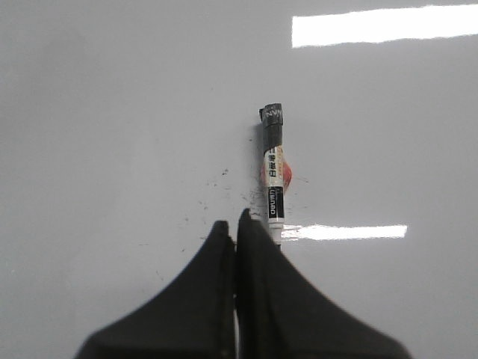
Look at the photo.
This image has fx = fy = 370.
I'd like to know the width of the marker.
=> about 1.7 cm
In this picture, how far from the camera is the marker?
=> about 34.2 cm
